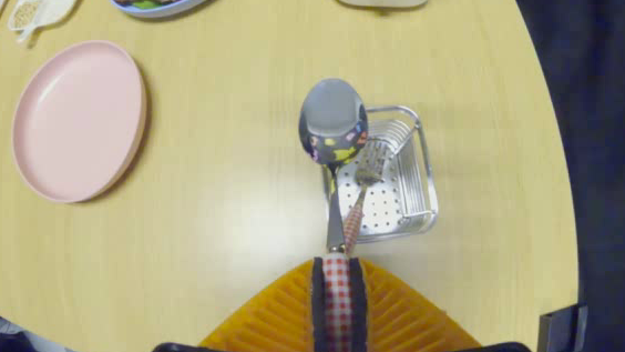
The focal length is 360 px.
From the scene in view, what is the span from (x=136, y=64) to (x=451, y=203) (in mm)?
396

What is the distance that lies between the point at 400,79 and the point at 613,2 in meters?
0.64

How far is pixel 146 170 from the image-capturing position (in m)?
0.35

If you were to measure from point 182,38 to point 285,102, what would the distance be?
16.7 centimetres

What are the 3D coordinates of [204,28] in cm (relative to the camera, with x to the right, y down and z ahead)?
(-13.6, -19.8, 38.5)

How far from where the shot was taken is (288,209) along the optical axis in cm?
33.7

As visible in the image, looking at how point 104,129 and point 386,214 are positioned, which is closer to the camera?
point 386,214

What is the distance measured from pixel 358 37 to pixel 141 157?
0.29 metres

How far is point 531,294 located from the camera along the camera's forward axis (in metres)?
0.30

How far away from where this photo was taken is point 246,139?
0.35 metres

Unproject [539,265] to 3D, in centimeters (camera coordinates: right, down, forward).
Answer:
(23.0, 12.2, 31.1)

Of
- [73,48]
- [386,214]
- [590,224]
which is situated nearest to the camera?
[386,214]

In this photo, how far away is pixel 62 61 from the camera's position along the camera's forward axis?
1.169 feet

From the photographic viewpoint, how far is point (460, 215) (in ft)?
1.08

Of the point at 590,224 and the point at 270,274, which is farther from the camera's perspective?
the point at 590,224

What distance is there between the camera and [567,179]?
0.33 meters

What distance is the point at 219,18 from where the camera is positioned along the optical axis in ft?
1.27
